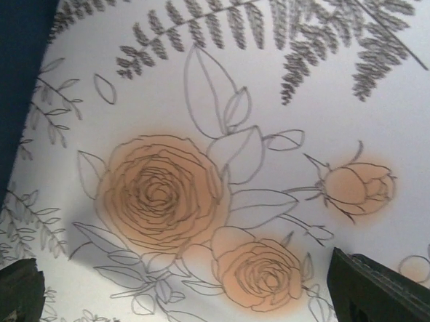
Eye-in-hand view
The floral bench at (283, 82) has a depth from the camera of 0.085 metres.
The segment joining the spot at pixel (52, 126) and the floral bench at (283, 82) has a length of 0.069 metres.
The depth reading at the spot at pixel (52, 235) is 0.101 metres.
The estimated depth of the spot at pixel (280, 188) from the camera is 0.093 metres.
